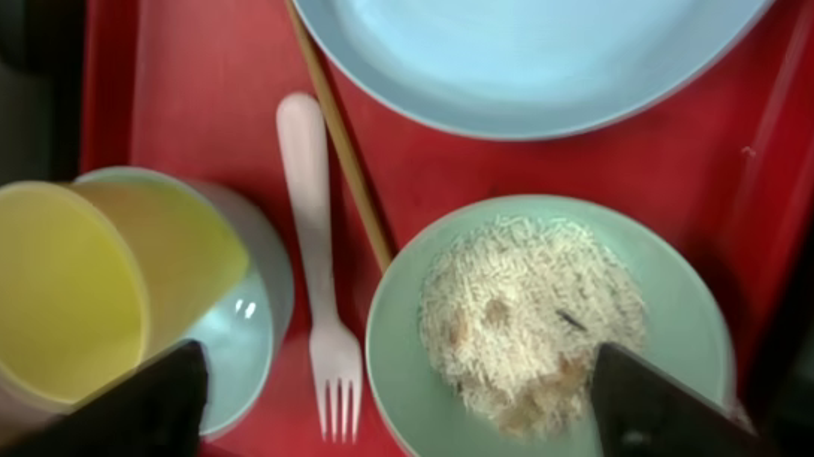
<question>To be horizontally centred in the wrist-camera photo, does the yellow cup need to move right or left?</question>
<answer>right</answer>
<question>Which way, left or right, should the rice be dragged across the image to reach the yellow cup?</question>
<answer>left</answer>
